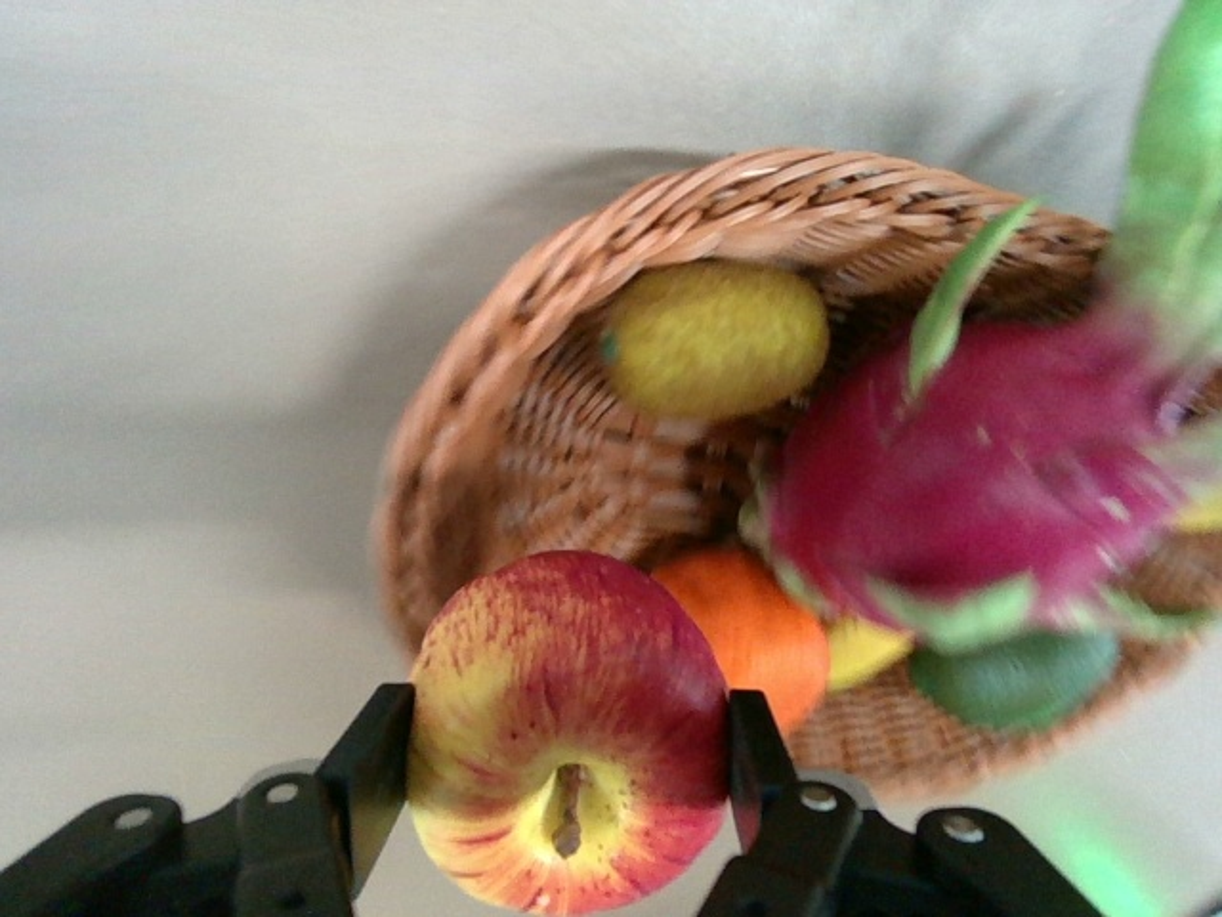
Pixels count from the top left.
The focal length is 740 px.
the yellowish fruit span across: 2 inches
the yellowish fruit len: 3 inches
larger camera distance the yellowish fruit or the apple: The yellowish fruit
